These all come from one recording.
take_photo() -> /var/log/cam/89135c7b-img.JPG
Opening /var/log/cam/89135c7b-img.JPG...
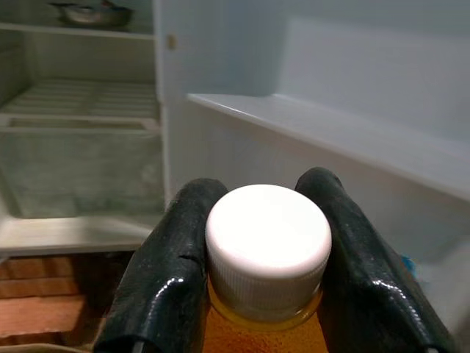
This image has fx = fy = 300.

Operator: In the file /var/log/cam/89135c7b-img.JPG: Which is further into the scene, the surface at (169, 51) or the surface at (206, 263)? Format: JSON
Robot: {"estimate": "surface at (169, 51)"}
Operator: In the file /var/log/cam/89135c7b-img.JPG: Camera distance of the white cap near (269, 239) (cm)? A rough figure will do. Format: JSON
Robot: {"estimate_cm": 6}
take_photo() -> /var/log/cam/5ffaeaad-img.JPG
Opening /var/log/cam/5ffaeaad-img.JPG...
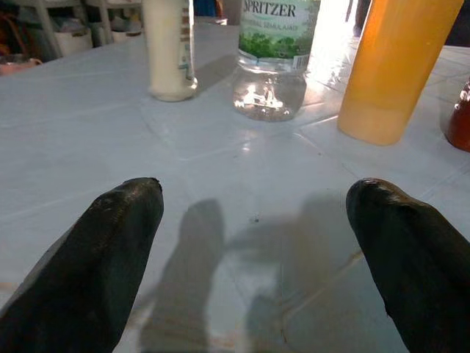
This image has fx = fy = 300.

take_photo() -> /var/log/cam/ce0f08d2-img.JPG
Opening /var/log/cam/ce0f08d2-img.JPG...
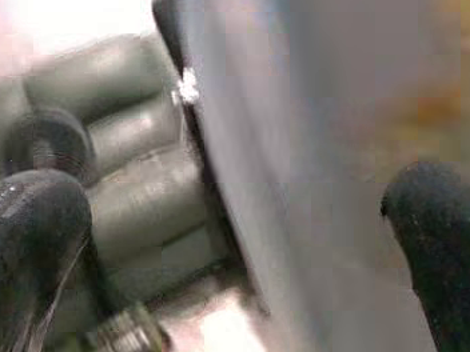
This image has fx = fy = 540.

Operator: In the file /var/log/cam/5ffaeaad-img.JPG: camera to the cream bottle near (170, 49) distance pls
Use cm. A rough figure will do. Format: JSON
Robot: {"estimate_cm": 25}
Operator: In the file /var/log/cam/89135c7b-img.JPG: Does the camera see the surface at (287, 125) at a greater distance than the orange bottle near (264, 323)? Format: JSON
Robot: {"estimate": true}
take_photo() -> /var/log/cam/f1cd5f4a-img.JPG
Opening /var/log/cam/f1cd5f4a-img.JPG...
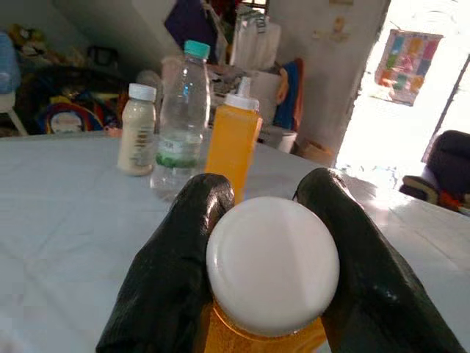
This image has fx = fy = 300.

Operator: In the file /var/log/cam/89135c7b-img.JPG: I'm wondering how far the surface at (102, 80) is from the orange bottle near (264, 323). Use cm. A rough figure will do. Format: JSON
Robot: {"estimate_cm": 91}
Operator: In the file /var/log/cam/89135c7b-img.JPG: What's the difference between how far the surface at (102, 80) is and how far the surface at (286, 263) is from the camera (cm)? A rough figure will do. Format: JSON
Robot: {"estimate_cm": 78}
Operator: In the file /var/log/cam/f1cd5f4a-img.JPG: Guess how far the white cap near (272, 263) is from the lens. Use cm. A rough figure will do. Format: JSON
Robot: {"estimate_cm": 6}
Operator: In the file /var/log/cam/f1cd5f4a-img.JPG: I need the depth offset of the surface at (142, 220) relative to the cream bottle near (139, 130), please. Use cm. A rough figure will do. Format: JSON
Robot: {"estimate_cm": -8}
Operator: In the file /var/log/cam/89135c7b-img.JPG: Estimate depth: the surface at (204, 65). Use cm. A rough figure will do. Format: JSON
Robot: {"estimate_cm": 34}
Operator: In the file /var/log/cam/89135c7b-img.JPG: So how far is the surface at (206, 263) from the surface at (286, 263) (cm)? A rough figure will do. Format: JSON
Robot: {"estimate_cm": 2}
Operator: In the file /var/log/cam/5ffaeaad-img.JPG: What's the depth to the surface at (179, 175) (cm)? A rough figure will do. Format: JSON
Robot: {"estimate_cm": 18}
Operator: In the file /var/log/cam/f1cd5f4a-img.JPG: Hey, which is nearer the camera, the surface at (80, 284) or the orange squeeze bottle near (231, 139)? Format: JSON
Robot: {"estimate": "surface at (80, 284)"}
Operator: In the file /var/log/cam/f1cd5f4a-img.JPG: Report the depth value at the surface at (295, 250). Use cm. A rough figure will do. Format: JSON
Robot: {"estimate_cm": 6}
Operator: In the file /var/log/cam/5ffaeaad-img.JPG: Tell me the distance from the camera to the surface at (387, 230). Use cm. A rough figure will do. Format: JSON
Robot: {"estimate_cm": 8}
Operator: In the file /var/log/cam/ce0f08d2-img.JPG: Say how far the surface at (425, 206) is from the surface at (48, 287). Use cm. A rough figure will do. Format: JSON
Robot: {"estimate_cm": 6}
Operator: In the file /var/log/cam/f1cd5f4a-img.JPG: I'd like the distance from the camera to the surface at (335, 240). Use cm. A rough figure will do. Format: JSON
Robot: {"estimate_cm": 7}
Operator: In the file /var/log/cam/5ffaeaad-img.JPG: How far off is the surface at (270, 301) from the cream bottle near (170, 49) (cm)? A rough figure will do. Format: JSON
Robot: {"estimate_cm": 22}
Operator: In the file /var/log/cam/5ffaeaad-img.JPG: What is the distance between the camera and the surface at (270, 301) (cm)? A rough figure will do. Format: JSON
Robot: {"estimate_cm": 12}
